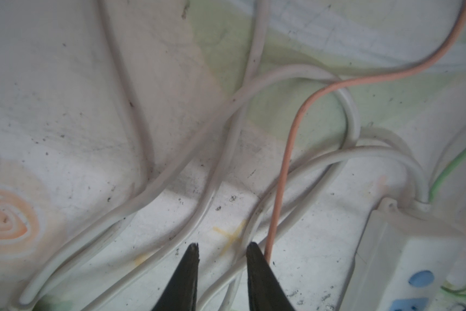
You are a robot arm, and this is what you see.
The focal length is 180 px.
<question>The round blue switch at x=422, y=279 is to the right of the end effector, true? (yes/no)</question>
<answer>yes</answer>
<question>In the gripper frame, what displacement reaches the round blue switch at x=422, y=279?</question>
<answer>right: 0.142 m; down: 0.046 m; forward: 0.014 m</answer>
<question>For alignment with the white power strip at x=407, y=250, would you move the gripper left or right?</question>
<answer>right</answer>
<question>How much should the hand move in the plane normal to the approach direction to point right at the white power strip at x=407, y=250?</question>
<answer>right: 0.121 m; down: 0.020 m</answer>
